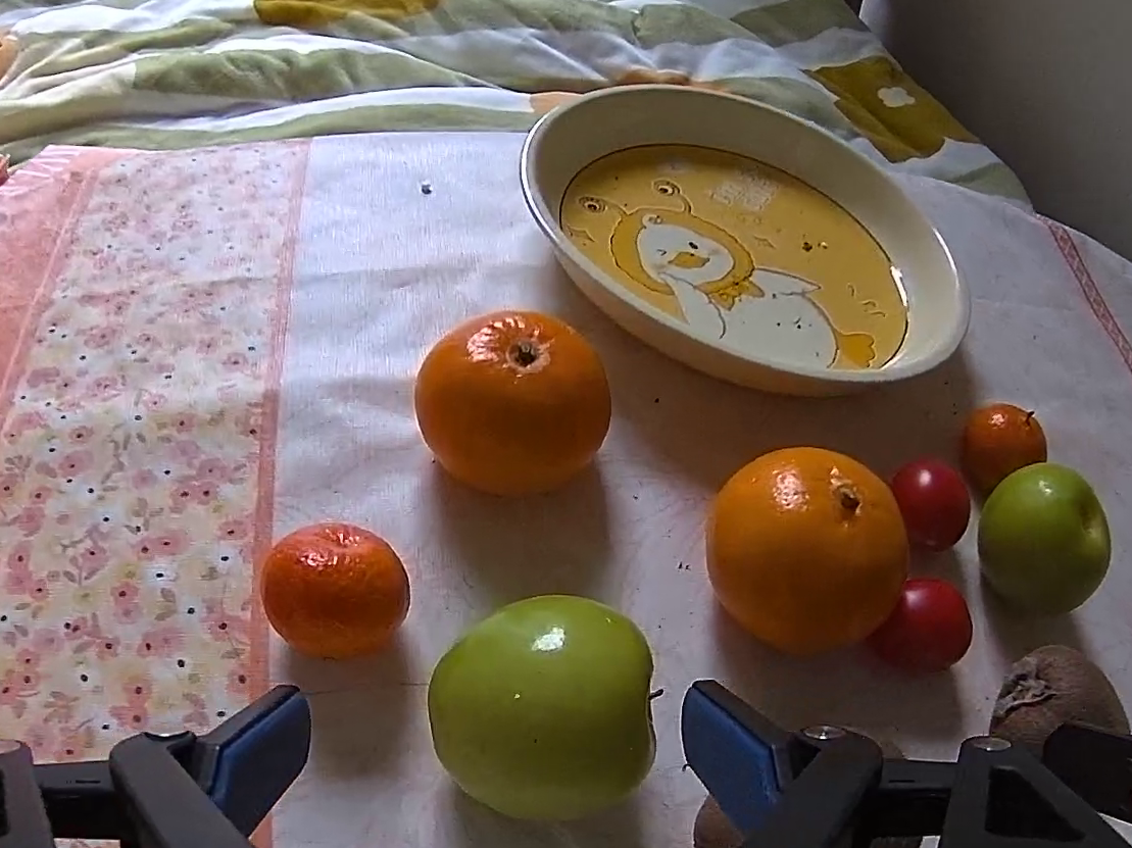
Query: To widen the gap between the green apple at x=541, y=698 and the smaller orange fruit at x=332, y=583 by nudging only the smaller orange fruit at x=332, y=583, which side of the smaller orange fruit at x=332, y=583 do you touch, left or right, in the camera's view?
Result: Right
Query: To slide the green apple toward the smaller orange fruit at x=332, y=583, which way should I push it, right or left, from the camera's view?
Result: Left
